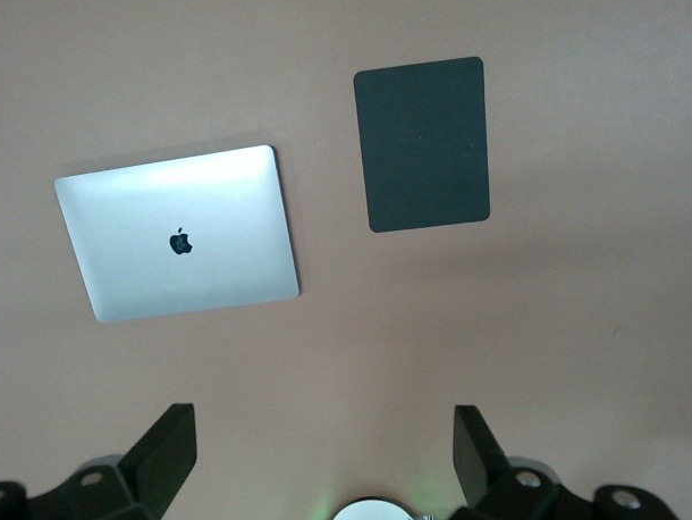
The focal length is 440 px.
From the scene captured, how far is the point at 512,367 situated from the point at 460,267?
176 mm

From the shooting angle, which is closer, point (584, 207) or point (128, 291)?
point (584, 207)

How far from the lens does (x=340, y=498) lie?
2.340ft

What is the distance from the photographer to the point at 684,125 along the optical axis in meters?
0.558

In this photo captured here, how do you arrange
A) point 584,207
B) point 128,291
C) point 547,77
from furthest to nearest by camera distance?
point 128,291
point 584,207
point 547,77

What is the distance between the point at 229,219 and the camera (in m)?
0.600

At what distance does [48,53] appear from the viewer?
22.16 inches

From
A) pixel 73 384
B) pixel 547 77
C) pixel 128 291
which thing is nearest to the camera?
pixel 547 77

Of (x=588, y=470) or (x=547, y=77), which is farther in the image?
(x=588, y=470)

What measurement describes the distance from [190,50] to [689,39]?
621 mm

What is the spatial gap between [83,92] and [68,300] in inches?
11.52

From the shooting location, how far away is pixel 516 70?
21.59 inches

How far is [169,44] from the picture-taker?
0.555m

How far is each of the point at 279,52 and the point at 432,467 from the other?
0.646 metres

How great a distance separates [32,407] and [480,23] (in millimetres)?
853

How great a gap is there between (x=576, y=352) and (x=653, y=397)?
0.480 feet

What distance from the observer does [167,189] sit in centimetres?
59.3

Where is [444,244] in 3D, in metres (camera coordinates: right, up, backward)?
(0.135, 0.021, -0.606)

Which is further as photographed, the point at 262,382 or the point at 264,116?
the point at 262,382

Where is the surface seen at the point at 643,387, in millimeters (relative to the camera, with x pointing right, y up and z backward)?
(448, -192, -649)

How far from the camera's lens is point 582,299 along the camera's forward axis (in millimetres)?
619

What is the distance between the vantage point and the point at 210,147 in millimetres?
584

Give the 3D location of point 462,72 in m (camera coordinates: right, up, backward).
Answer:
(0.146, 0.237, -0.550)
